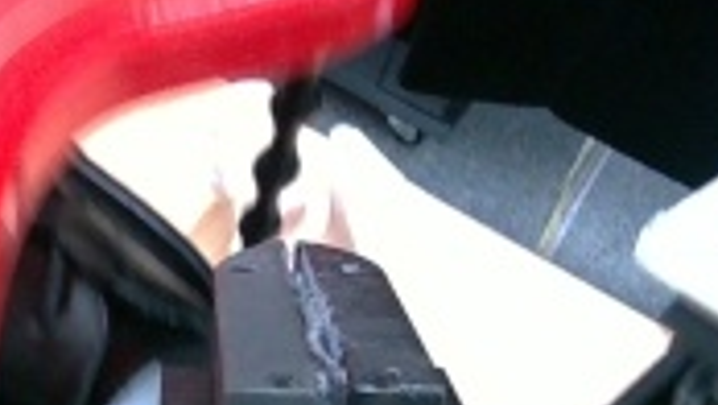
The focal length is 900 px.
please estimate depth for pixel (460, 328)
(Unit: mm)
551 millimetres
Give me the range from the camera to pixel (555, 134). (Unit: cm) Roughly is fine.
180 centimetres
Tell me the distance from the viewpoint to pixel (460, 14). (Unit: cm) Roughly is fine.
135 centimetres
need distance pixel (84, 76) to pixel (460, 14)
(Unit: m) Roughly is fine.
1.24 metres
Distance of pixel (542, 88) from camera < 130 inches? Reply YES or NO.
YES
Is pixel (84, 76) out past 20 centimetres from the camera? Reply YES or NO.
NO
